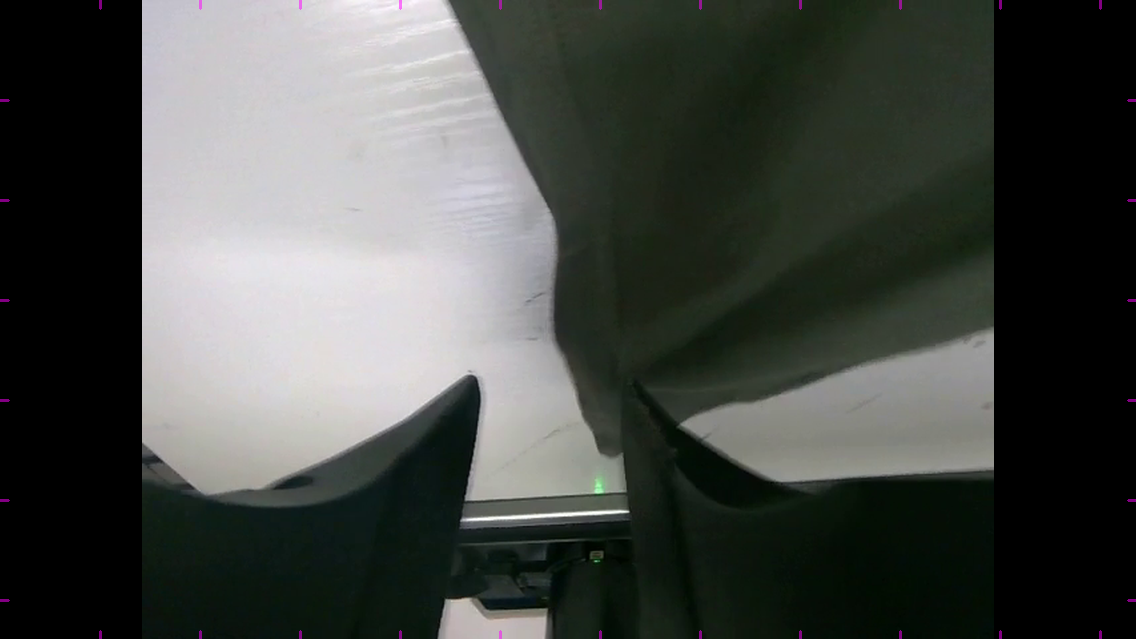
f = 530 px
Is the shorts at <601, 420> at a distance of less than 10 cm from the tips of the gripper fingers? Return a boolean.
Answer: True
